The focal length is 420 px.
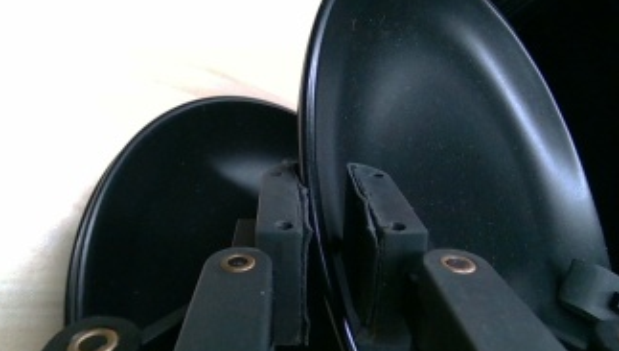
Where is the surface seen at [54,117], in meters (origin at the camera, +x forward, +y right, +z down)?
(0.176, -0.111, -0.025)

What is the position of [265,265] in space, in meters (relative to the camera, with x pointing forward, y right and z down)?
(0.070, -0.008, 0.015)

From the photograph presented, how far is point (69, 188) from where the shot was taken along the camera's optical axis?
166 millimetres

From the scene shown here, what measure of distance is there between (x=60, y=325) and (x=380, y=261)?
0.126m

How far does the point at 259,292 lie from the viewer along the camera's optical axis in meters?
0.064

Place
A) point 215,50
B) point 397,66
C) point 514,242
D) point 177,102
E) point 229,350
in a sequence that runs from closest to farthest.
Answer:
point 229,350 → point 397,66 → point 514,242 → point 177,102 → point 215,50

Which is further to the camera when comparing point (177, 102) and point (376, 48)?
point (177, 102)

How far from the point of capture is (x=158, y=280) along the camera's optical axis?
16.1cm

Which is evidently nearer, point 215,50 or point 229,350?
point 229,350

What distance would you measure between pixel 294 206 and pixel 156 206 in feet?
0.332

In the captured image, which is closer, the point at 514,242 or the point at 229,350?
the point at 229,350

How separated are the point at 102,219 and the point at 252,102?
0.326ft

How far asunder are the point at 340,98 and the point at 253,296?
0.340ft

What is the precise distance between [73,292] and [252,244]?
3.10 inches

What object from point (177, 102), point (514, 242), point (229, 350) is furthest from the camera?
point (177, 102)

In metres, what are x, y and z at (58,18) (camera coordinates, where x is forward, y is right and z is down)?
(0.202, -0.126, -0.079)

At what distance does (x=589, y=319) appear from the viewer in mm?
197

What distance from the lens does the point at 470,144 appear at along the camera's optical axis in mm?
212

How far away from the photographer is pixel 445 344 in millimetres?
61

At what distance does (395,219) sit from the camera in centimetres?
8.1

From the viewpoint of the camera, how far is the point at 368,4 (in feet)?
0.571

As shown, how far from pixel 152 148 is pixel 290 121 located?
89mm

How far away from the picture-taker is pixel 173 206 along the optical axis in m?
0.176
